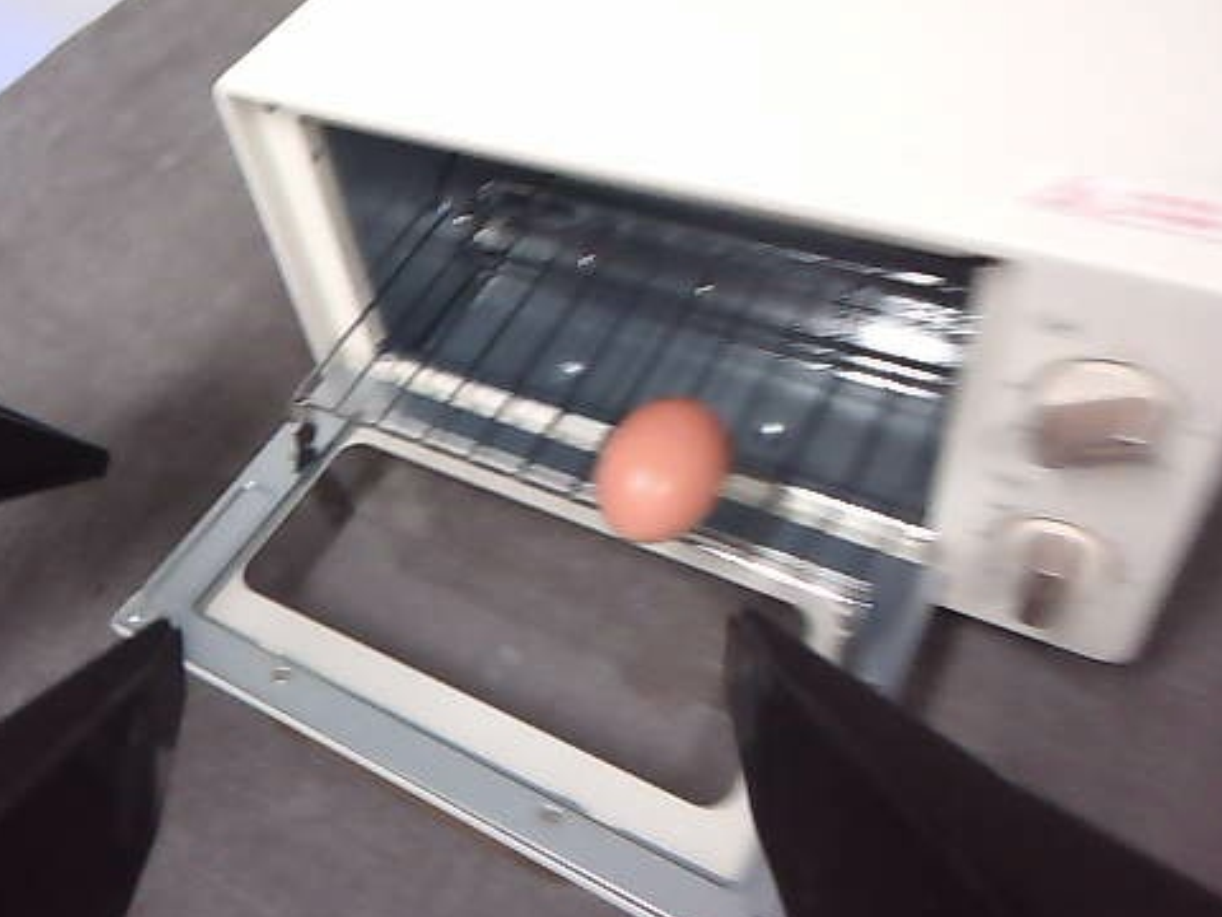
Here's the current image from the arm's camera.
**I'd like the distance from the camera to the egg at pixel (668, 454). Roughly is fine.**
43 centimetres.

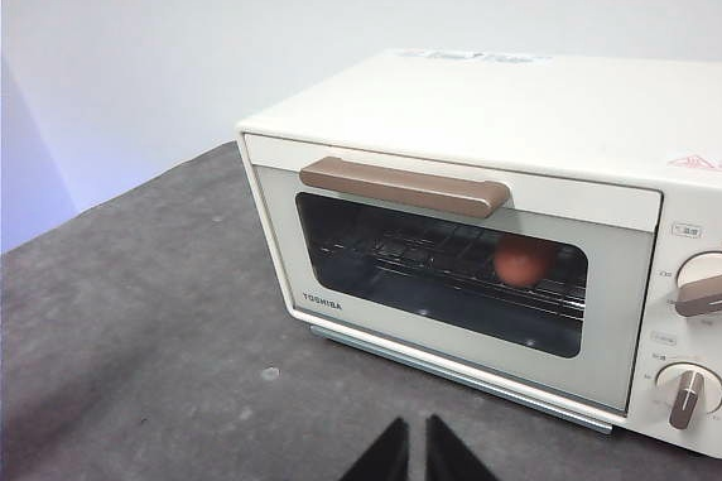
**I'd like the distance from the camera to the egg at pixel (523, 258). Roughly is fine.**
35 centimetres.

